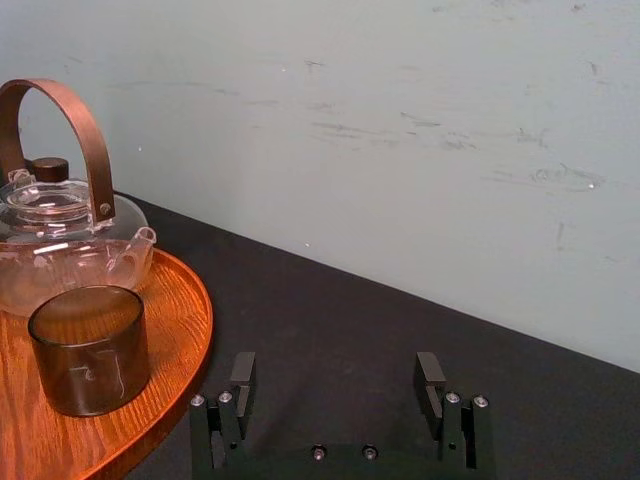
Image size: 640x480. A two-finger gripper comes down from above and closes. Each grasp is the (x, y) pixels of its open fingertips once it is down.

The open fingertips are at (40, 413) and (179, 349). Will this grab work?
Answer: No

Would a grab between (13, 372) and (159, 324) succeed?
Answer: Yes

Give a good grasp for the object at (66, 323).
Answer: [[15, 367], [162, 331]]

